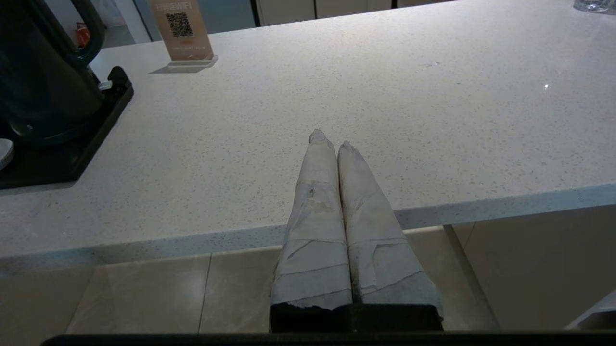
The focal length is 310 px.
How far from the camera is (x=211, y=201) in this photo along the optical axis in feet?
1.181

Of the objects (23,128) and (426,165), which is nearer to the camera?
(426,165)

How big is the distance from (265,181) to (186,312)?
1.051 meters

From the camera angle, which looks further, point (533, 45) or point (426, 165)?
point (533, 45)

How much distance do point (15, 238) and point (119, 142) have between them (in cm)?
16.9

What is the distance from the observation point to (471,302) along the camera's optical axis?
3.755 feet

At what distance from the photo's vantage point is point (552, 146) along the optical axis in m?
0.358

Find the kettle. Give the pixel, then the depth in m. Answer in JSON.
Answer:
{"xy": [44, 72], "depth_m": 0.416}

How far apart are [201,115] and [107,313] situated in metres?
1.148

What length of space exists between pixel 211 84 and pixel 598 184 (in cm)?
55.7

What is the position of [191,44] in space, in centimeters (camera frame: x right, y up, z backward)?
(-23.5, 25.6, -60.3)

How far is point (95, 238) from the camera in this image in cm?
33.8

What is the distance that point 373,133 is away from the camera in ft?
1.353

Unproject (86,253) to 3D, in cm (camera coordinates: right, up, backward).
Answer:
(-25.1, -8.8, -34.0)

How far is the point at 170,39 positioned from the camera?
0.603m

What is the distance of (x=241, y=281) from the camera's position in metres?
1.243

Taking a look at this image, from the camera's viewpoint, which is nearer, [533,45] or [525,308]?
[533,45]

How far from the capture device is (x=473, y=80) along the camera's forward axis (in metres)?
0.463
